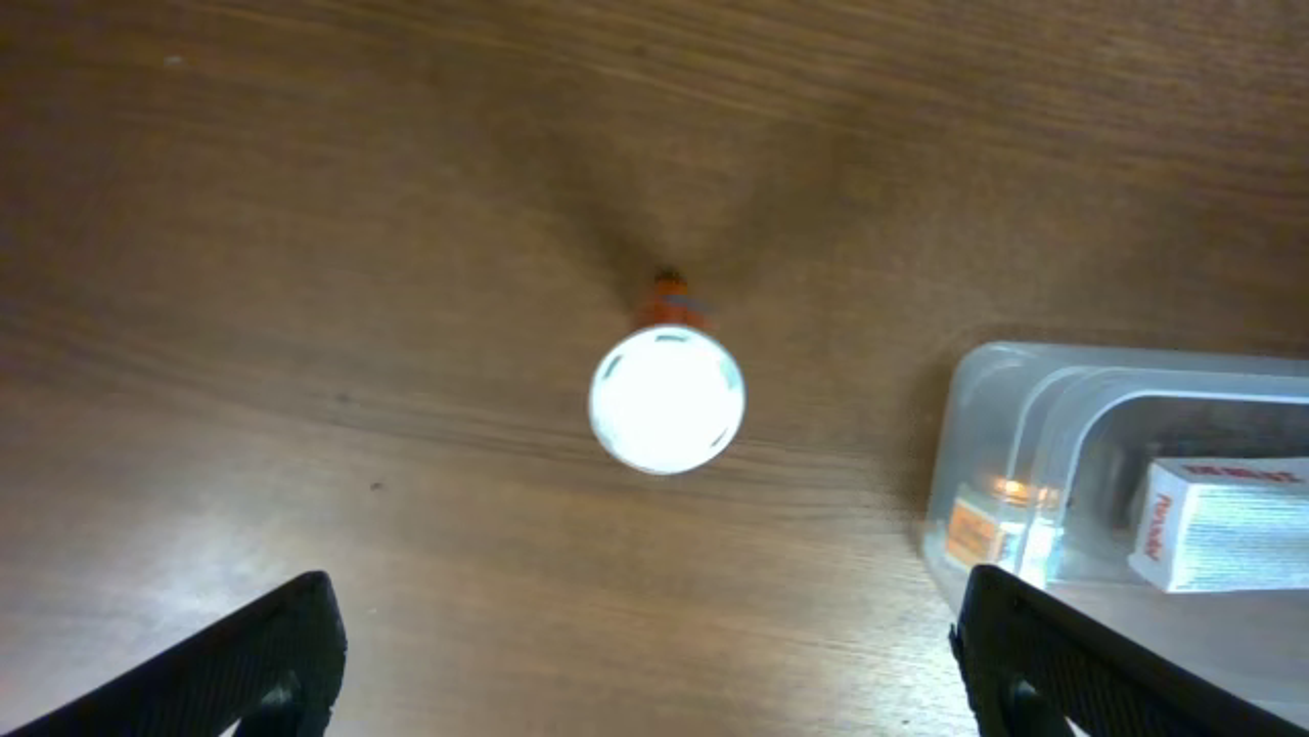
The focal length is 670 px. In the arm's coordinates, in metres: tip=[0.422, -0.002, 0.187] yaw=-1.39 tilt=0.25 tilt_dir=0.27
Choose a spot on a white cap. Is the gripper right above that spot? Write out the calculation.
White cap: at (665, 385)
Where the gripper would land: (658, 465)
Gap right in the picture ~ 0.001 m
Gap up in the picture ~ 0.018 m
Picture right, in the arm's axes = (cos(yaw), sin(yaw)) = (cos(-1.39), sin(-1.39)) = (0.180, -0.984)
Picture up, in the arm's axes = (-sin(yaw), cos(yaw)) = (0.984, 0.180)
Move = gap right * picture right + gap up * picture up = 0.001 * (0.180, -0.984) + 0.018 * (0.984, 0.180) = (0.018, 0.002) m
New position = tip + move = (0.422, -0.002) + (0.018, 0.002) = (0.440, 0.000) m
Length of the move = sqrt(0.018**2 + 0.002**2) = 0.018 m
Lined up (within 0.02 m)? 0.018 < 0.02, so yes
